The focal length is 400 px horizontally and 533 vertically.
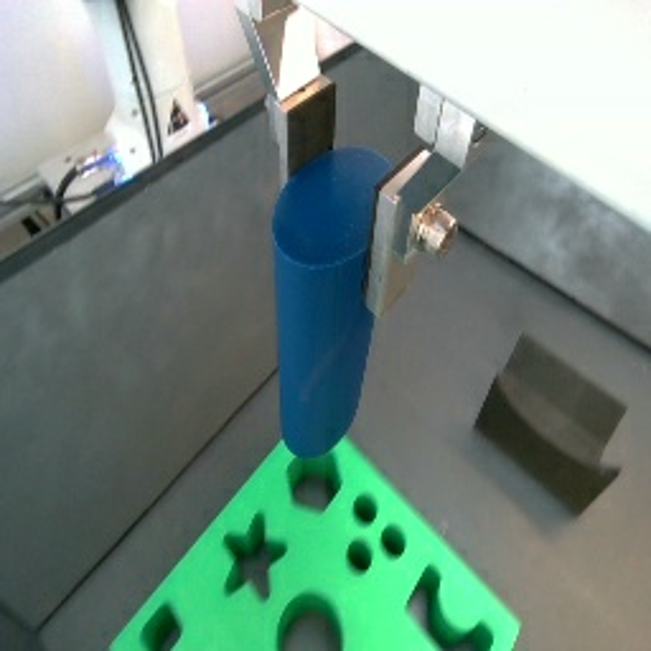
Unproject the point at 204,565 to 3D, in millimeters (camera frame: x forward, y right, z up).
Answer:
(336, -96, -151)

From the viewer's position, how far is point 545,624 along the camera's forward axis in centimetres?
35.7

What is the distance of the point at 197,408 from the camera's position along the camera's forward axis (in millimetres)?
436

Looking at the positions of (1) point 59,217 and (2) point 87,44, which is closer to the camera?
(1) point 59,217

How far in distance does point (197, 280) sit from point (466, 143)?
0.385 meters

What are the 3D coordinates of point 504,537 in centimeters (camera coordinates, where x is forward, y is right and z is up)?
(39.5, 18.7, -15.7)

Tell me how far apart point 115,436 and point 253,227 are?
0.744ft

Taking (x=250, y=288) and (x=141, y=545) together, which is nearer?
(x=141, y=545)

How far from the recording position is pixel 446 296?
22.03 inches

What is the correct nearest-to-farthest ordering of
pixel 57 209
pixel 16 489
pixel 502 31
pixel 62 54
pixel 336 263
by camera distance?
pixel 502 31 → pixel 336 263 → pixel 16 489 → pixel 57 209 → pixel 62 54

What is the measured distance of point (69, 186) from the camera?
0.639 m

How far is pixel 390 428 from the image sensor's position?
45.7cm

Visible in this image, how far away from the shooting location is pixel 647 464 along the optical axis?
43.3 cm

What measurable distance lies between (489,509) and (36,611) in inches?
17.13

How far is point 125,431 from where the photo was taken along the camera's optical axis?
0.396m

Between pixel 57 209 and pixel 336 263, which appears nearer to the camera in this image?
pixel 336 263

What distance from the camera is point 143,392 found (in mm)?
406

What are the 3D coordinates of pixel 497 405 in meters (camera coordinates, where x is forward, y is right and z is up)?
(0.415, 0.188, -0.061)

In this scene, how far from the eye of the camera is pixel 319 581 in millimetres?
329

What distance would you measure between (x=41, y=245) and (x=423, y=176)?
0.386 meters

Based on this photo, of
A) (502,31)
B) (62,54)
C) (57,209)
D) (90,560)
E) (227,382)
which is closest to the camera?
(502,31)

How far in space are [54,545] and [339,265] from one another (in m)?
0.382

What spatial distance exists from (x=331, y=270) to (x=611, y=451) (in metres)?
0.471
